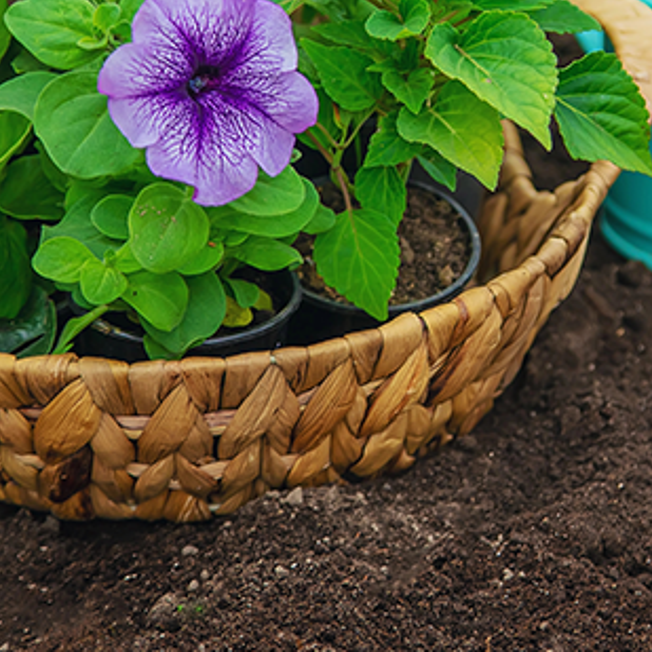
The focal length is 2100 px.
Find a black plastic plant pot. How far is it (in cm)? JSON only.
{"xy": [220, 344], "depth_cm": 81.2}
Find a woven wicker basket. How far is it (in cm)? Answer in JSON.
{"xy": [176, 406], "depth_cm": 78.3}
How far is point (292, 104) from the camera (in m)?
0.76
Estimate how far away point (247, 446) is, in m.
0.81
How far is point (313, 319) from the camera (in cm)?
85.9
